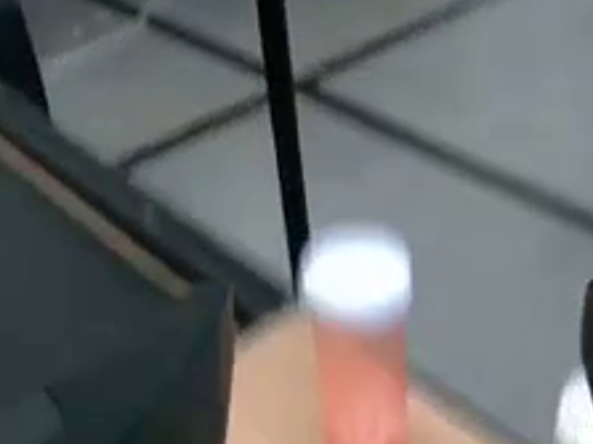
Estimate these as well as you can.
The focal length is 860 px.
**Question:** depth check: the surface at (503, 357) beyond the surface at (331, 264)?
(A) Yes
(B) No
**Answer:** (A)

**Question:** the white cap at (357, 272) further from lens than the surface at (97, 27)
(A) Yes
(B) No
**Answer:** (B)

**Question:** What is the distance between the camera and the surface at (461, 89)?
(A) 1.094 metres
(B) 2.253 metres
**Answer:** (B)

**Question:** For my depth test, please say which of the surface at (51, 214) and the surface at (301, 11) is the farther object.
(A) the surface at (51, 214)
(B) the surface at (301, 11)
**Answer:** (B)

**Question:** Camera-to-surface at (57, 312) range?
(A) 0.373 metres
(B) 0.612 metres
(C) 1.004 metres
(D) 1.646 metres
**Answer:** (A)

